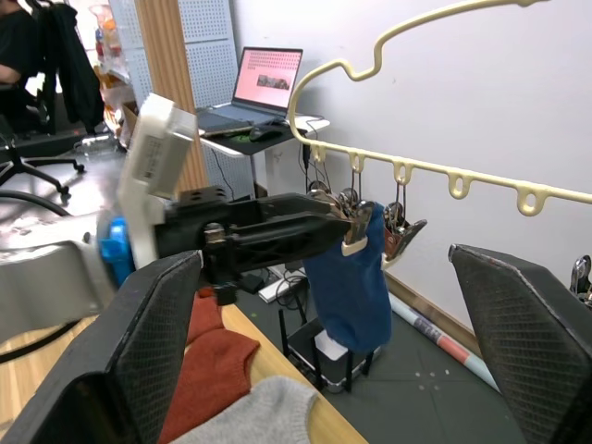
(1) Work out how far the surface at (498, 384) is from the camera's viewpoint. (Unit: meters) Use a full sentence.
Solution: Seen from the camera, the surface at (498, 384) lies at a depth of 0.082 meters.
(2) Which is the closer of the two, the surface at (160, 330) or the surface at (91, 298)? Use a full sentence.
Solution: Checking the surface at (160, 330) against the surface at (91, 298), the one with less depth is the surface at (160, 330).
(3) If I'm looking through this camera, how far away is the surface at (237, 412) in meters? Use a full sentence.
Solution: The camera's distance to the surface at (237, 412) comes out to 0.355 meters.
